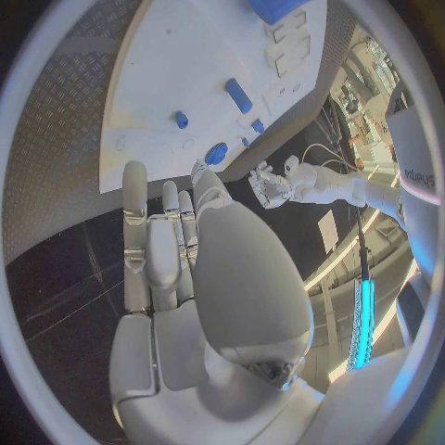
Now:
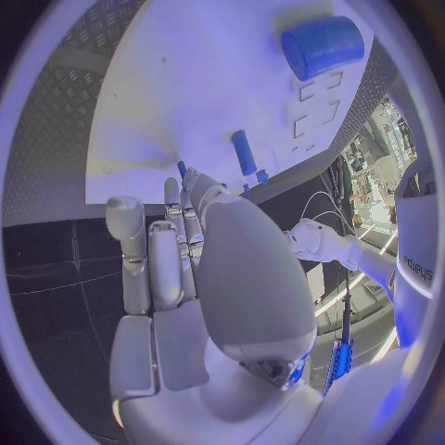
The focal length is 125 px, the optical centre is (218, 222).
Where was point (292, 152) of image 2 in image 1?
[280, 95]
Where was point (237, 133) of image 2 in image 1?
[229, 81]
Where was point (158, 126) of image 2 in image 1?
[164, 87]
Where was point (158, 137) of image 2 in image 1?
[164, 98]
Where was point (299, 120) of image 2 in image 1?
[279, 60]
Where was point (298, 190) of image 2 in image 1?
[296, 140]
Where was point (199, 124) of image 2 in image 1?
[197, 80]
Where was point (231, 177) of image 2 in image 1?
[229, 133]
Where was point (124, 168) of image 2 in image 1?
[135, 137]
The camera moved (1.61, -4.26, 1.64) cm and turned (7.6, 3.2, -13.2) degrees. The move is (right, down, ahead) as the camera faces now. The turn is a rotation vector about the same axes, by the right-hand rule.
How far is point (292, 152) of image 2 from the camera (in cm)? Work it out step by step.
Match in image 1: (280, 95)
Lens distortion: too large to triangulate
Estimated depth ≈ 22.0 cm
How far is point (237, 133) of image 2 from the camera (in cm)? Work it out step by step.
Match in image 1: (229, 81)
Lens distortion: too large to triangulate
Estimated depth ≈ 12.4 cm
